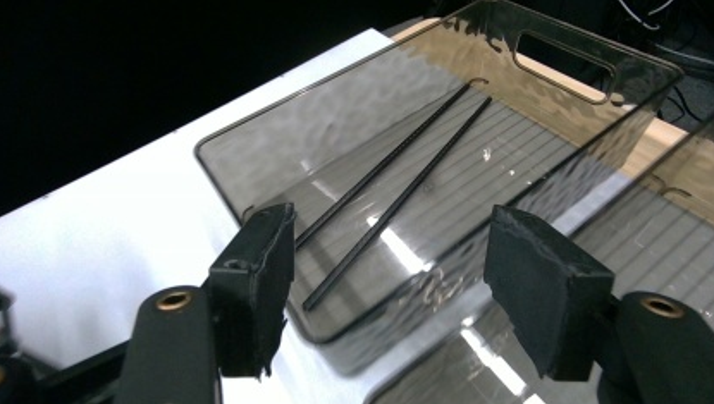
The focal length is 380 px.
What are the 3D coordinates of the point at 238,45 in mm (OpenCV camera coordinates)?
(-168, -222, 527)

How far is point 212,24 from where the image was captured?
19.28 inches

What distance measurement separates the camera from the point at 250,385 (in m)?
0.219

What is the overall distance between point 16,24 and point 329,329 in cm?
43.7

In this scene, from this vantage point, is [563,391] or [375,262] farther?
[375,262]

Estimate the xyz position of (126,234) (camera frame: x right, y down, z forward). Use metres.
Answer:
(-0.188, 0.027, 0.301)

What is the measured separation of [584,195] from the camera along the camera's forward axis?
0.846ft

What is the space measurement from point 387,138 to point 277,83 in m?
0.150

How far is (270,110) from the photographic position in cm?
25.2

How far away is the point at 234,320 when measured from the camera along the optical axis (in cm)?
6.9

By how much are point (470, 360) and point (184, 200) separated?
0.251 metres

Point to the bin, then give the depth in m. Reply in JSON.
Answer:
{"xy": [248, 155], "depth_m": 0.263}

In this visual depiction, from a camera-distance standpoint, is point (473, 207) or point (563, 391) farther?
point (473, 207)

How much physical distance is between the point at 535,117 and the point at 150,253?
331 mm

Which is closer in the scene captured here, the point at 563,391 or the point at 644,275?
the point at 563,391

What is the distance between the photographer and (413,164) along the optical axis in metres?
0.301

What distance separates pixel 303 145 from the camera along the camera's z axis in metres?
0.287

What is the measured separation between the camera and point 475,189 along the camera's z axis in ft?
0.916
